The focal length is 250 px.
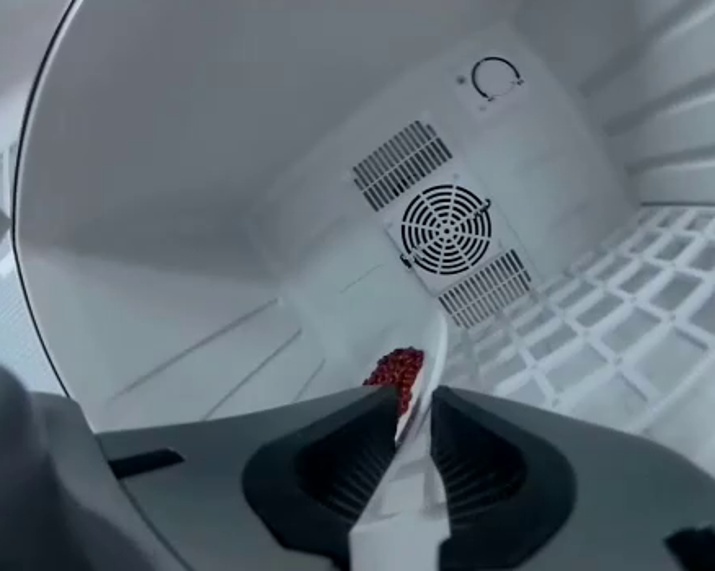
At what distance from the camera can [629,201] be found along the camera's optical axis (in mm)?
137

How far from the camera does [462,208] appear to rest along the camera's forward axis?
19.3 centimetres

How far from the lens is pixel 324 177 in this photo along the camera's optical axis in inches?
9.05

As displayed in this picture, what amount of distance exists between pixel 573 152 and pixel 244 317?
332mm

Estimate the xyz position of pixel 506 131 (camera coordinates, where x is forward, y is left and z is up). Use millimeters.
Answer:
(167, -126, 137)

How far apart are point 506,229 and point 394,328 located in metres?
0.148

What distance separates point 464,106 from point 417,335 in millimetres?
225

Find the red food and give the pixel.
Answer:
(400, 371)

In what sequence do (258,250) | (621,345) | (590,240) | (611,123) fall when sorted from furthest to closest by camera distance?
1. (258,250)
2. (590,240)
3. (611,123)
4. (621,345)

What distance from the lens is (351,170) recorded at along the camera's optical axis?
22.1 cm

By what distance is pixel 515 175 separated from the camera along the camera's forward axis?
0.175 meters

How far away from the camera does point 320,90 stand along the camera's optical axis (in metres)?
0.151

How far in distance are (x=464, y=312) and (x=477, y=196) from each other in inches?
4.38

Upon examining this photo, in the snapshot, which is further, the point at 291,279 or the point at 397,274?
the point at 291,279

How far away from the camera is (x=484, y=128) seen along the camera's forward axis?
0.173 meters

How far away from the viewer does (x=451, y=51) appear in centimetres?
15.6

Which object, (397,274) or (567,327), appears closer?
(567,327)

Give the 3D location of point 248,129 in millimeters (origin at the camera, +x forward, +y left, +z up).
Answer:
(148, 77, 102)
